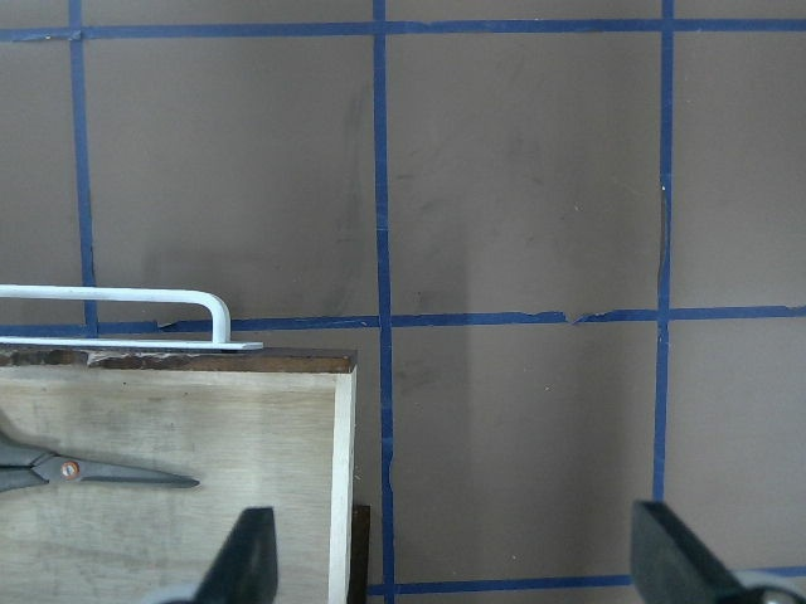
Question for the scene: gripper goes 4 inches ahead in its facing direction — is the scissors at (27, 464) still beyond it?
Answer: yes
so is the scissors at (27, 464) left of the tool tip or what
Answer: yes
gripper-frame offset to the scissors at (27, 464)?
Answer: 9.7 inches left, 2.3 inches down, 7.6 inches forward
